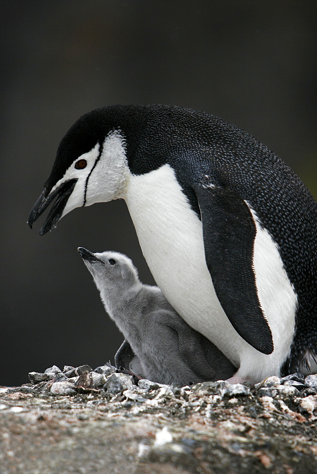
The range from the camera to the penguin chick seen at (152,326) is 88.5 cm.
